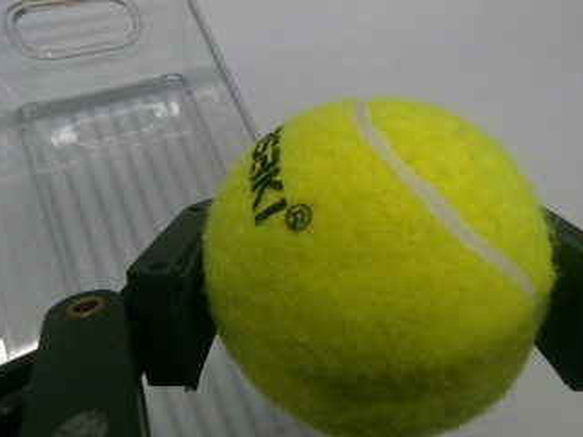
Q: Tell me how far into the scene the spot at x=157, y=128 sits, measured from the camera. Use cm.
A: 23.9 centimetres
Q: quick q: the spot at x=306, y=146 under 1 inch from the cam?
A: no
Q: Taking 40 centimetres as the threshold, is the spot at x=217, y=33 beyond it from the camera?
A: no
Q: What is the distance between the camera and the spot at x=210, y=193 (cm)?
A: 22.8 centimetres
